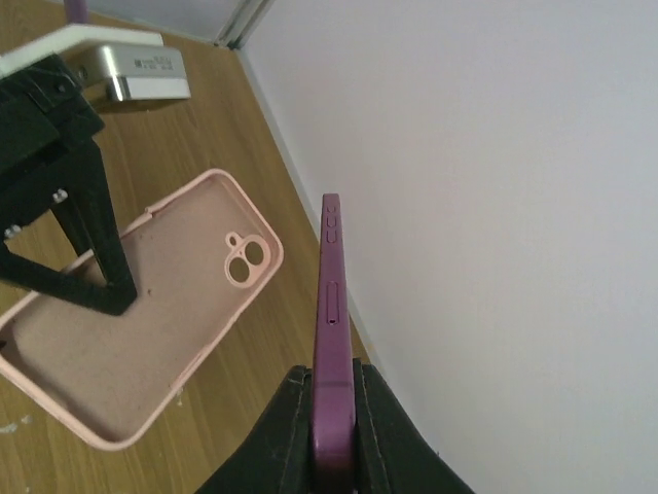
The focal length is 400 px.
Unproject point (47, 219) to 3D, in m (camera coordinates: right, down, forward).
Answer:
(-0.252, -0.026, 0.355)

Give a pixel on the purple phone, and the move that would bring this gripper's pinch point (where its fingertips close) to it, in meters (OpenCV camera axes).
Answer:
[331, 329], offset (0.000, -0.014, -0.003)

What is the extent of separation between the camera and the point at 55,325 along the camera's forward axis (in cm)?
17.5

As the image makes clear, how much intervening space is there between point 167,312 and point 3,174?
100mm

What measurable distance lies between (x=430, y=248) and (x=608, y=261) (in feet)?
0.607

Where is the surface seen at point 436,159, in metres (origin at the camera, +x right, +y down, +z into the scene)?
(0.125, -0.106, 0.475)

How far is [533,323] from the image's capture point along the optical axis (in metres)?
0.429

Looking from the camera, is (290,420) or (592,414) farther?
(592,414)

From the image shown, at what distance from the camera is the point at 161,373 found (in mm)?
200

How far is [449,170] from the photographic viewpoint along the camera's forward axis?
0.465 m

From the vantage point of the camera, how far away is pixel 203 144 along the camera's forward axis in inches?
20.25

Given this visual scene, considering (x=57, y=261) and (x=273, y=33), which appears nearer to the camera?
(x=57, y=261)

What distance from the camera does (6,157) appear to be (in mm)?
130

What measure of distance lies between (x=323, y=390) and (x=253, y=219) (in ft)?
0.672

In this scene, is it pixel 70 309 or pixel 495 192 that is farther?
pixel 495 192

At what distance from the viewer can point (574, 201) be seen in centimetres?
38.6

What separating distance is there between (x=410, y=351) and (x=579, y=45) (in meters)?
0.386

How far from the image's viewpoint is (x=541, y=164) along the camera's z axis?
0.401 metres
